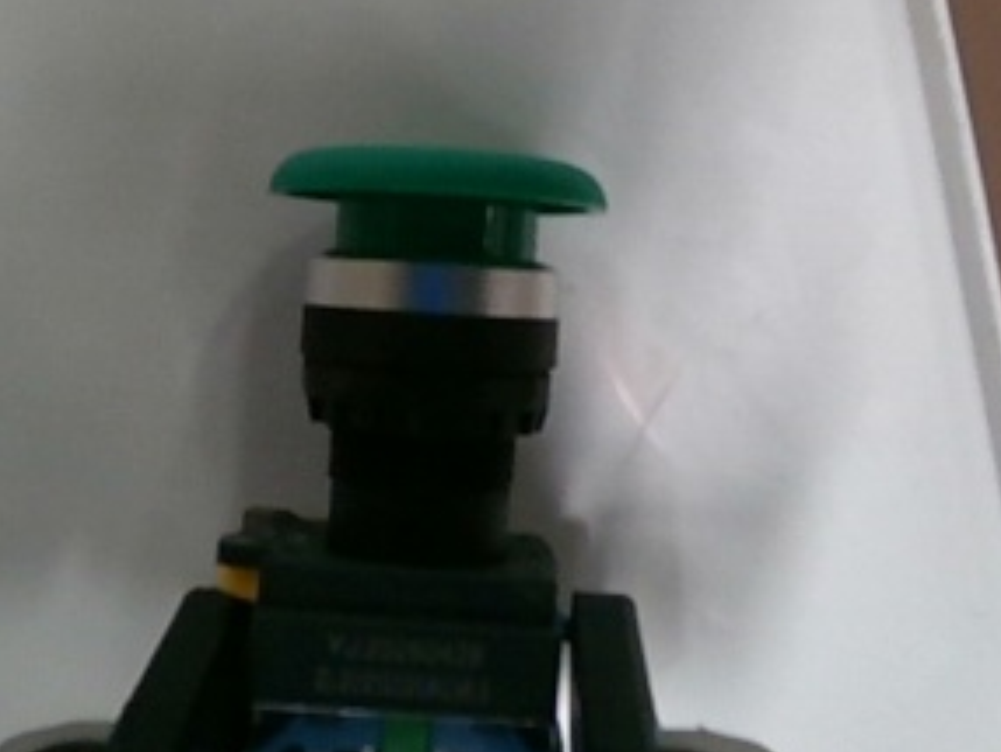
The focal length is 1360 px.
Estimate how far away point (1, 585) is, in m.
0.172
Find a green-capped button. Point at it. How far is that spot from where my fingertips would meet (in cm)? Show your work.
Where the fingertips would meet: pixel (416, 676), depth: about 16.4 cm
Green-capped button: pixel (414, 197), depth: about 15.5 cm
Forward = object depth - fingertip depth = 15.5 - 16.4 = -0.9 cm
Right of the fingertips: about 0.0 cm
Down from the fingertips: about -5.8 cm
Distance = sqrt(forward^2 + right^2 + down^2) = sqrt((-0.9)^2 + 0.0^2 + (-5.8)^2) = 5.9 cm
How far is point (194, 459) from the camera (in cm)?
17.4
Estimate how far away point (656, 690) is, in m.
0.175
